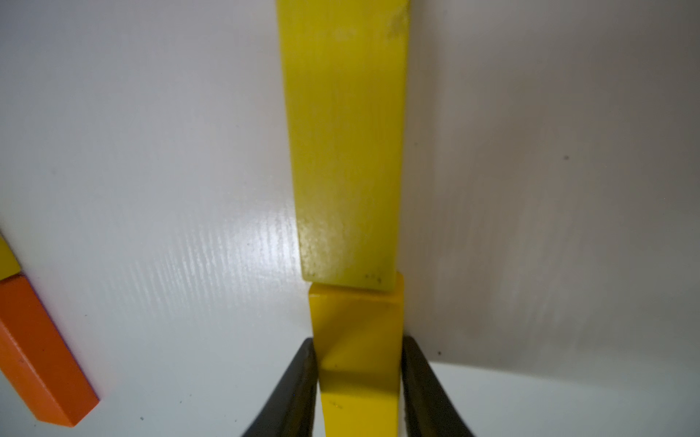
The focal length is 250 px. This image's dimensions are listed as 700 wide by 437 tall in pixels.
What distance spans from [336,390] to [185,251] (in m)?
0.079

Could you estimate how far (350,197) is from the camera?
69 mm

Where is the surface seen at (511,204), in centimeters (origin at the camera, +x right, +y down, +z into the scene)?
(4.9, -0.3, 7.7)

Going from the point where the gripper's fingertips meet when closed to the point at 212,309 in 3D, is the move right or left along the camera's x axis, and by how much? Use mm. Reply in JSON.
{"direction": "left", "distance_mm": 64}

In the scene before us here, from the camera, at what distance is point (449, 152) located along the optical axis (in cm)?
7.4

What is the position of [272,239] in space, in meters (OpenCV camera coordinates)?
(-0.031, 0.009, 0.093)

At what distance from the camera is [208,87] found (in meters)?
0.076

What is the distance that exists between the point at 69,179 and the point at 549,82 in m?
0.166

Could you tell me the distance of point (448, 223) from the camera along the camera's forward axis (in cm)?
8.2

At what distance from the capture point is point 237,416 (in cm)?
13.4

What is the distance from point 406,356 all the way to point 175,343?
112 millimetres

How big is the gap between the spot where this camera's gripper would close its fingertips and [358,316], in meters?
0.024

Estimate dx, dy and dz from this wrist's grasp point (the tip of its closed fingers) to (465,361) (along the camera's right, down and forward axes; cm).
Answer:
(4.5, 0.6, 0.6)

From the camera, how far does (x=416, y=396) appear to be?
7.2 centimetres

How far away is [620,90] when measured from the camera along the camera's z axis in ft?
0.206

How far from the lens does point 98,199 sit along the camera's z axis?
96 millimetres

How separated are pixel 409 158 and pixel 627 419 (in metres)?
0.133

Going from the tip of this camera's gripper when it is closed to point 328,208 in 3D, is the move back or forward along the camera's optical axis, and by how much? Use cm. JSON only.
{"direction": "back", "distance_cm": 2.4}

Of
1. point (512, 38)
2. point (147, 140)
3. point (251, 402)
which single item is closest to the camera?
point (512, 38)

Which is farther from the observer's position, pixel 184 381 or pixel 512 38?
pixel 184 381

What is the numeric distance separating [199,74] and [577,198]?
11.9 centimetres

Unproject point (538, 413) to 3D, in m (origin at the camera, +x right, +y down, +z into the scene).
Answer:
(0.078, 0.080, 0.104)

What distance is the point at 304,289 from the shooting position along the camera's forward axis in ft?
0.327

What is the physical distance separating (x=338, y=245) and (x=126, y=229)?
91 mm

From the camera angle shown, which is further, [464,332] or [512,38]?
[464,332]

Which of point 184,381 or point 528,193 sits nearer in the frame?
point 528,193

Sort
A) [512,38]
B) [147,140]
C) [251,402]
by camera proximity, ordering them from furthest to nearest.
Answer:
[251,402], [147,140], [512,38]
